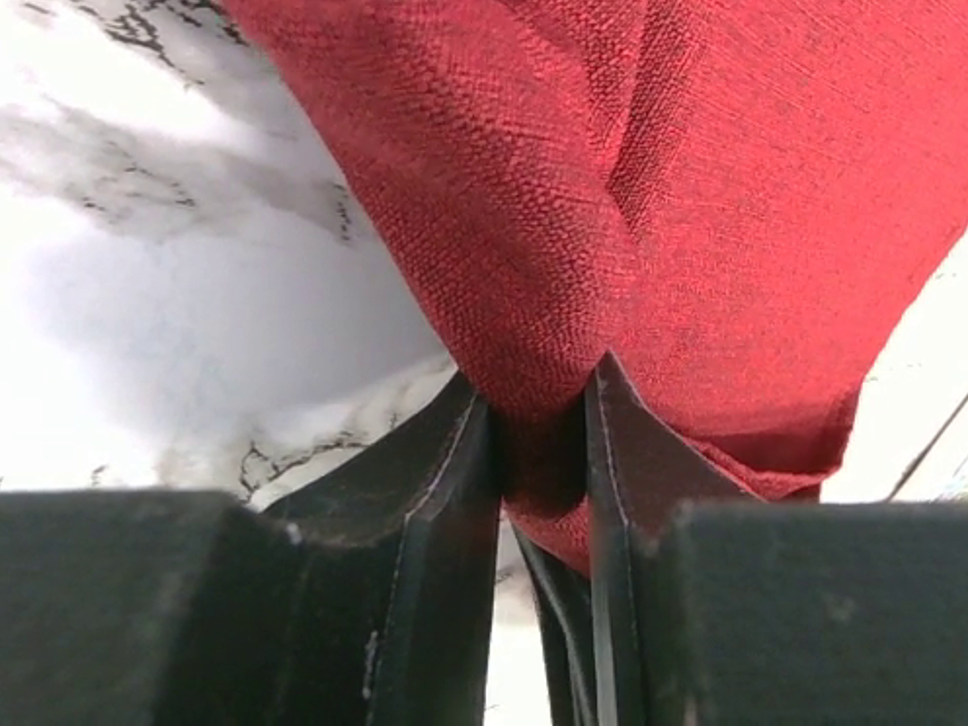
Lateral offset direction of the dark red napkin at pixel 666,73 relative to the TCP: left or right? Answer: right
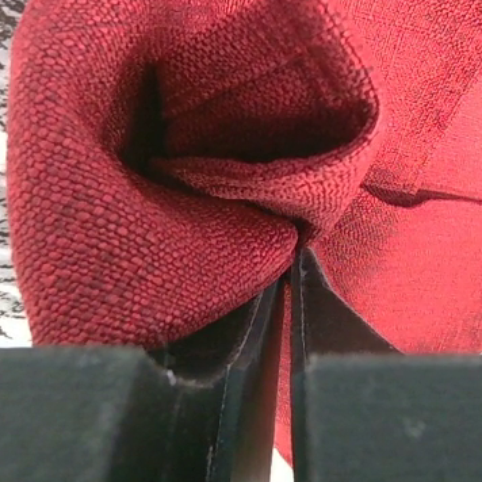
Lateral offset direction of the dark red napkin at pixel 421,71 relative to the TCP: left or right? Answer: right
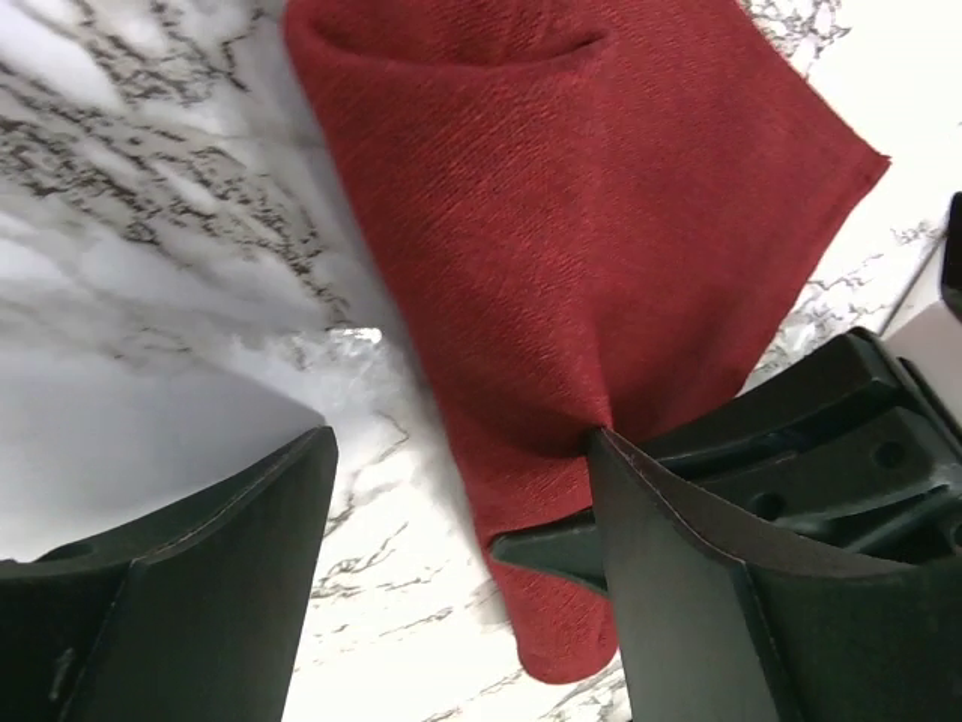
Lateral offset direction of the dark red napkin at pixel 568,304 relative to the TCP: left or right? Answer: right
